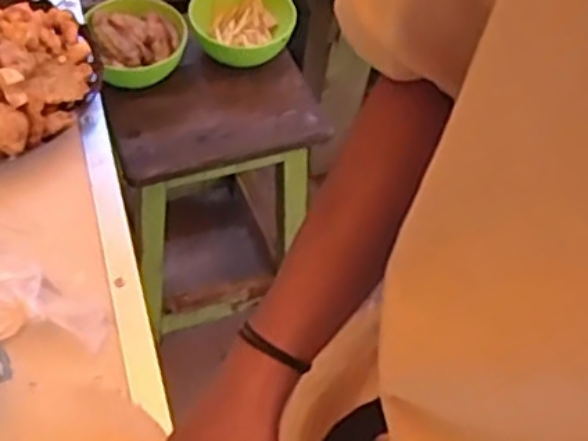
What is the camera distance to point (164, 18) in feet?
3.726

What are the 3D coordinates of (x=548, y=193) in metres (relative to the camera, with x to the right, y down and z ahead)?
(0.080, -0.010, 0.278)

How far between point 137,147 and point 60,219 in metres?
0.373

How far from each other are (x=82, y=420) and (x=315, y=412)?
7.96 inches

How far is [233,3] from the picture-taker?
3.901ft

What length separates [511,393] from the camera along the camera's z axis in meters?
0.320

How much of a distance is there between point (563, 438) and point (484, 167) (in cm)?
9.4

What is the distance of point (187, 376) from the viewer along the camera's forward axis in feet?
4.186

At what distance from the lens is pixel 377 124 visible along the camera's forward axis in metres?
0.440

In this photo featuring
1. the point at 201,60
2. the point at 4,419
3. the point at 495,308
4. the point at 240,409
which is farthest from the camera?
the point at 201,60

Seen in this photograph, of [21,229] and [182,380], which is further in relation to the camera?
[182,380]

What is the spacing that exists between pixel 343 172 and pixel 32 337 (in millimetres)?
314

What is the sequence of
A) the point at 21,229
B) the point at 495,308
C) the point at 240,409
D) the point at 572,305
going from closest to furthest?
the point at 572,305 → the point at 495,308 → the point at 240,409 → the point at 21,229

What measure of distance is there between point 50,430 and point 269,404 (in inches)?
9.08

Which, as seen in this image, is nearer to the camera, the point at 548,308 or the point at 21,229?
the point at 548,308

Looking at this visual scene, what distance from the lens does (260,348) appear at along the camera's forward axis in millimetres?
443

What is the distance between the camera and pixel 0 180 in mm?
700

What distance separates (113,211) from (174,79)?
1.497 feet

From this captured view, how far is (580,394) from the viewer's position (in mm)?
294

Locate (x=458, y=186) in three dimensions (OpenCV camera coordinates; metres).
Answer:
(0.060, -0.014, 0.320)

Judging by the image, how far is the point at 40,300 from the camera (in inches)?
25.31

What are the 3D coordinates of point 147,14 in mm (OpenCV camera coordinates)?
(-206, -289, 1136)

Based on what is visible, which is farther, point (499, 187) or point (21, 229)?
point (21, 229)
